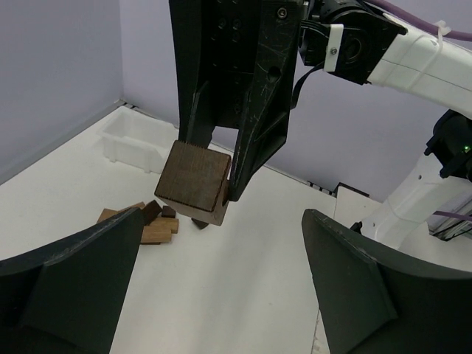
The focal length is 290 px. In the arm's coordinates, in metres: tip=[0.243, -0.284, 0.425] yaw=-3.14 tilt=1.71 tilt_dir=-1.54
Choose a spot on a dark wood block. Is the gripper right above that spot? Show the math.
Dark wood block: pixel (192, 186)
Where the gripper would land: (222, 214)
Offset right in the image ≈ -0.017 m
Offset up in the image ≈ -0.002 m
Image right, in the arm's axes = (cos(yaw), sin(yaw)) = (cos(-3.14), sin(-3.14)) = (-1.000, -0.002)
Image up, in the arm's axes = (-sin(yaw), cos(yaw)) = (0.002, -1.000)
Move = offset right × image right + offset up × image up = -0.017 × (-1.000, -0.002) + (-0.002) × (0.002, -1.000) = (0.017, 0.002) m
Goal = tip + move = (0.243, -0.284) + (0.017, 0.002) = (0.260, -0.282) m
Length of the move = √(0.017² + 0.002²) = 0.017 m
Lined up (within 0.02 m)? 0.017 < 0.02, so yes
